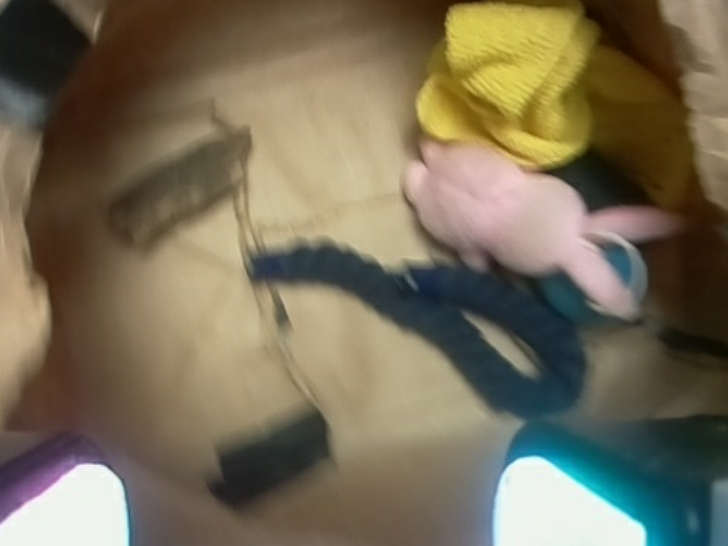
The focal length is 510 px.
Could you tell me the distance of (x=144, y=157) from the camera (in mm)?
211

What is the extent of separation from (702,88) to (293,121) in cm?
15.1

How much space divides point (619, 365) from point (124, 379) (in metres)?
0.208

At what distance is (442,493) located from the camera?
0.698 ft

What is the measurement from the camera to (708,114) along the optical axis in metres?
0.141

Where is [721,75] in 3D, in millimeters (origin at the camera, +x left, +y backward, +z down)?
(-95, -137, -52)

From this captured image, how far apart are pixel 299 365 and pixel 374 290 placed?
0.045m

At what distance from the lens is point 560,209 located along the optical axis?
7.70 inches

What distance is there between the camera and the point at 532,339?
0.716 ft

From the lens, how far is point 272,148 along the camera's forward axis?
224 millimetres

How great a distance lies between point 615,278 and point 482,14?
0.344ft

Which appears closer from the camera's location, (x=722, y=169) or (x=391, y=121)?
(x=722, y=169)

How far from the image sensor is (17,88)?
0.118 meters

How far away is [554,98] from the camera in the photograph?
7.22 inches

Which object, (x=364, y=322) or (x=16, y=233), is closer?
(x=16, y=233)

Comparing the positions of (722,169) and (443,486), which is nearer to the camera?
(722,169)

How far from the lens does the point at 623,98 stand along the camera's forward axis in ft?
0.651

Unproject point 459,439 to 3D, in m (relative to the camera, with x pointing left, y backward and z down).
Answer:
(-0.041, -0.218, 0.070)

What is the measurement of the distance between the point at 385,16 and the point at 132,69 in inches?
4.55

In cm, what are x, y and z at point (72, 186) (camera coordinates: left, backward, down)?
(12.5, -20.5, -3.8)

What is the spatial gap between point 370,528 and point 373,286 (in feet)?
0.331
